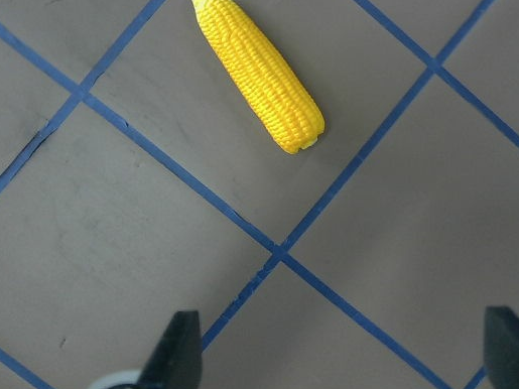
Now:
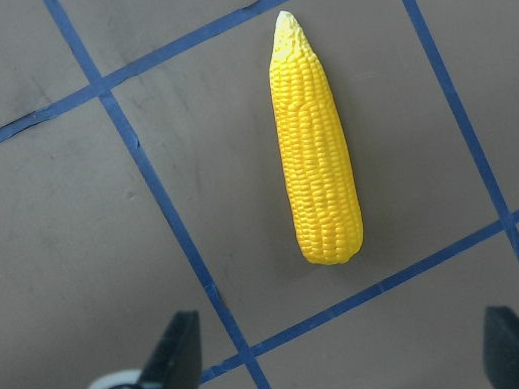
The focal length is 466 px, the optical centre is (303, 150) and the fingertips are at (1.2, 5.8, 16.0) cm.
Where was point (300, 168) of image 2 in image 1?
[250, 81]
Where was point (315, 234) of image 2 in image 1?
[283, 125]
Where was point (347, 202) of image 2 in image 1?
[296, 91]
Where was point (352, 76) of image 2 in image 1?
[265, 5]
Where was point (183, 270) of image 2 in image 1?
[202, 206]
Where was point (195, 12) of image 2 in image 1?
[126, 7]
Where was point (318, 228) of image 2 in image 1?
[283, 119]
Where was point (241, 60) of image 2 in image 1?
[176, 29]
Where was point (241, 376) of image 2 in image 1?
[281, 272]
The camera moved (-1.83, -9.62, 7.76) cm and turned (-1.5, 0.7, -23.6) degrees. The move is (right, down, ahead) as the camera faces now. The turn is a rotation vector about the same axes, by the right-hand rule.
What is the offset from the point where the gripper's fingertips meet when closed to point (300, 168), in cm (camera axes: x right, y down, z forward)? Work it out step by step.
In image 1: (250, 81)
Lens distortion: small
Corrected for the turn = (250, 81) rotated by (1.5, -0.7, 23.6) degrees = (279, 52)
Disparity in y = 52 - 168 = -116 px
Pixels from centre = 52 - 150 = -98 px
Depth = (focal length × move down - pixels from centre × move ahead) / disparity = (466 × (-9.62) - (-98) × 7.76) / (-116) = (-4482.92 - (-760.48)) / (-116) = -3722.44 / (-116) = 32.1 cm
Right of the camera = (x - centre x) × depth / focal length = (300 - 303) × 32.1 / 466 = -0.2 cm
Down from the camera = (y - centre y) × depth / focal length = (168 - 150) × 32.1 / 466 = 1.2 cm
From the fingertips = (right, down, depth) - fingertips = (-0.2, 1.2, 32.1) - (1.2, 5.8, 16.0) = (-1.4, -4.6, 16.1) cm
Between the fingers? no
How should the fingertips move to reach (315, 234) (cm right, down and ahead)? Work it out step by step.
In image 1: (283, 125)
Lens distortion: small
Corrected for the turn = (283, 125) rotated by (1.5, -0.7, 23.6) degrees = (292, 106)
Disparity in y = 106 - 234 = -128 px
Pixels from centre = 106 - 150 = -44 px
Depth = (focal length × move down - pixels from centre × move ahead) / disparity = (466 × (-9.62) - (-44) × 7.76) / (-128) = (-4482.92 - (-341.44)) / (-128) = -4141.48 / (-128) = 32.4 cm
Right of the camera = (x - centre x) × depth / focal length = (315 - 303) × 32.4 / 466 = 0.8 cm
Down from the camera = (y - centre y) × depth / focal length = (234 - 150) × 32.4 / 466 = 5.8 cm
From the fingertips = (right, down, depth) - fingertips = (0.8, 5.8, 32.4) - (1.2, 5.8, 16.0) = (-0.4, 0.0, 16.4) cm
Between the fingers? no
